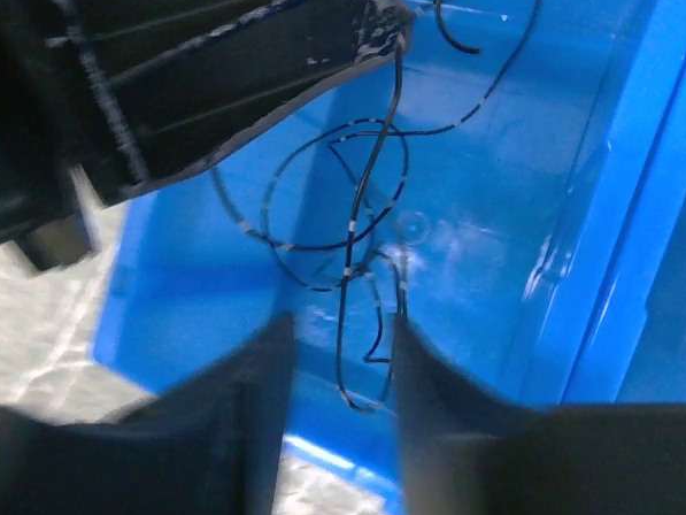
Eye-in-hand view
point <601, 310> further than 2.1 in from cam Yes
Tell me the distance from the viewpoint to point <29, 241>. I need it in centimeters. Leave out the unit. 7.8
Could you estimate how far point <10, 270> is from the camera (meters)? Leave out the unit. 0.350
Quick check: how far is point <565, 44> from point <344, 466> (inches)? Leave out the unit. 8.4
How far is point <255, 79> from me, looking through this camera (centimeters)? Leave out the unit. 10.9
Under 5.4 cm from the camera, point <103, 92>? No
